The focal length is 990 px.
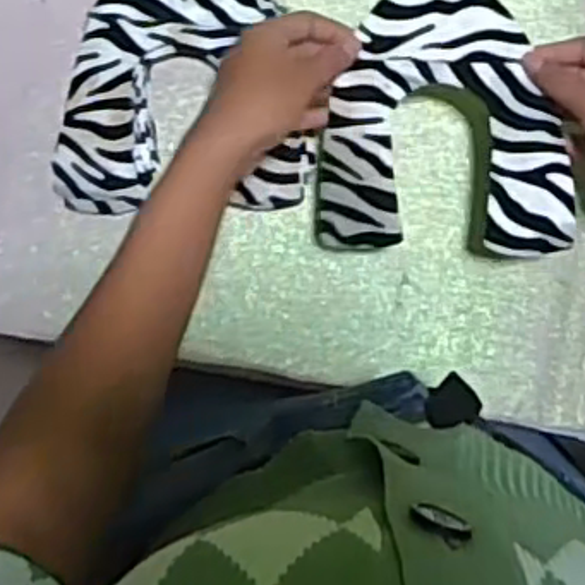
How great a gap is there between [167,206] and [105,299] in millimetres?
54

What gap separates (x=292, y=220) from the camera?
2.229 ft

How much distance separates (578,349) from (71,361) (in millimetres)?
385

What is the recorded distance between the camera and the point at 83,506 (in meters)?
0.43

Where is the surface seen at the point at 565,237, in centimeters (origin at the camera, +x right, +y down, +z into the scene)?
(16.2, -3.3, 58.0)

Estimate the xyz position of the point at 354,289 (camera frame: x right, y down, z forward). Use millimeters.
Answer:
(43, -3, 686)

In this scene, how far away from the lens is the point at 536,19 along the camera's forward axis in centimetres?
65.2

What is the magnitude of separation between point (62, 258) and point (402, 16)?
28.5 centimetres

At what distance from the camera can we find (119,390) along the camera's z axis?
452 millimetres

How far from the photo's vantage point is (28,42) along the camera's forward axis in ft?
2.19

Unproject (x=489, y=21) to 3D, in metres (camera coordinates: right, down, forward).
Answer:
(0.119, -0.164, 0.580)

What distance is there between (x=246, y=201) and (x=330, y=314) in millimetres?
102

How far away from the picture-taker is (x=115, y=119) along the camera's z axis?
0.64 metres

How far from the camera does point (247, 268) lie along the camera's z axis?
690mm

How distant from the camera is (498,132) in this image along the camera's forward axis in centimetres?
58.0

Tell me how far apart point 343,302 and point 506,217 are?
14.8 cm

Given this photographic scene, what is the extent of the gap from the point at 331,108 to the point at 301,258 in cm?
12.8

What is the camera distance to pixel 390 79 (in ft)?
1.92
